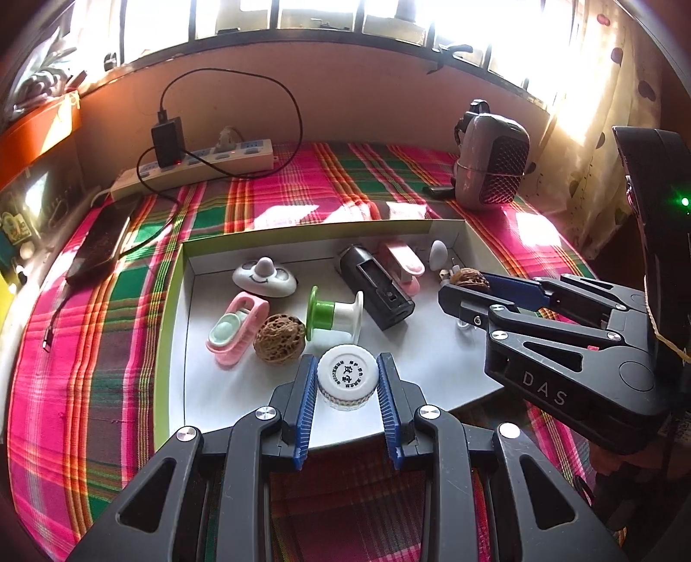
The depth of the white round cap at (346, 371) is 0.11 m.
